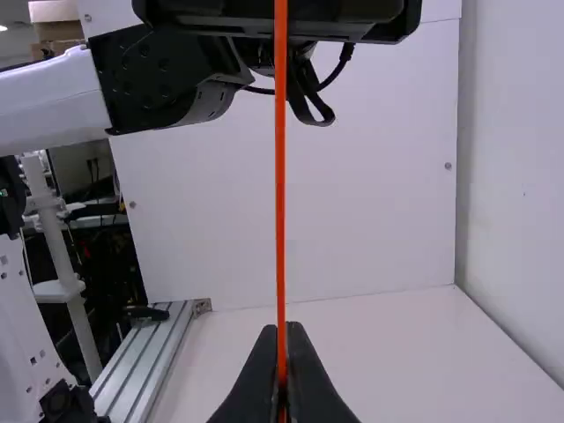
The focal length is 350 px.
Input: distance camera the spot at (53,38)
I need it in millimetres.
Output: 2415 mm
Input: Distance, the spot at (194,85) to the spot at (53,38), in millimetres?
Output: 2970 mm
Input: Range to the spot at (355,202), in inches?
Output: 31.7 in
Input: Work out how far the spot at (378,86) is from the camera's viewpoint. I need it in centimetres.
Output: 73.6 cm
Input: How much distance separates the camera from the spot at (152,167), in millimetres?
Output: 779 mm
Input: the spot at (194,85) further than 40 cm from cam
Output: No
